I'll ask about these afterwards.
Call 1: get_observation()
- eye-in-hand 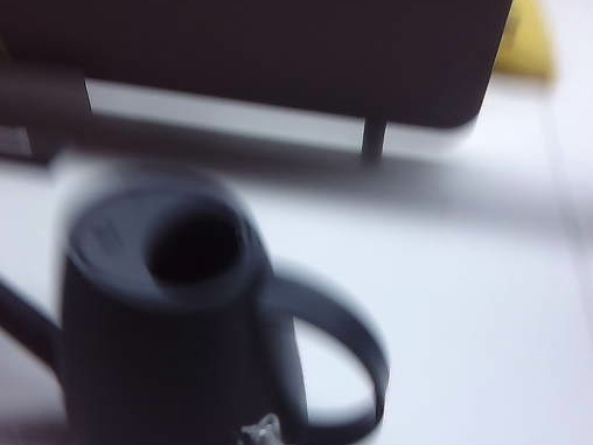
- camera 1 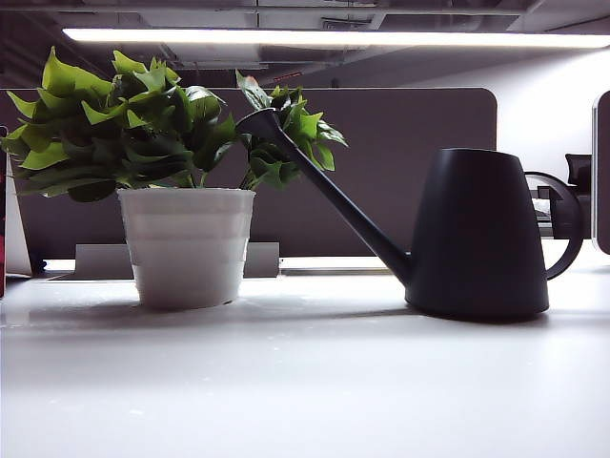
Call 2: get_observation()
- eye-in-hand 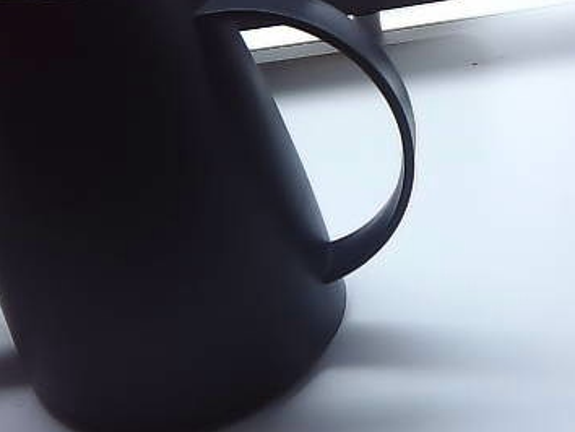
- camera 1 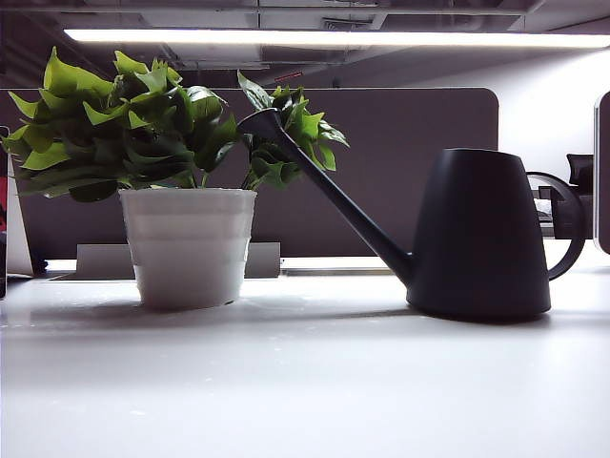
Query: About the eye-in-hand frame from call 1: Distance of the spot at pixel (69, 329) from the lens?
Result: About 23.7 centimetres.
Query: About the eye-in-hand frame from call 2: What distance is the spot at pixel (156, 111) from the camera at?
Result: About 24.5 centimetres.
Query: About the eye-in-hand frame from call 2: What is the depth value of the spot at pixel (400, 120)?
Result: I'd estimate 26.7 centimetres.
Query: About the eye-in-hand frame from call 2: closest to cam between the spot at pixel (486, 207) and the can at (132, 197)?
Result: The can at (132, 197) sits closer.
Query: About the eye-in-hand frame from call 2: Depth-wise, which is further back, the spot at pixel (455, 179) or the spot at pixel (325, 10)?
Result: The spot at pixel (455, 179), by depth.
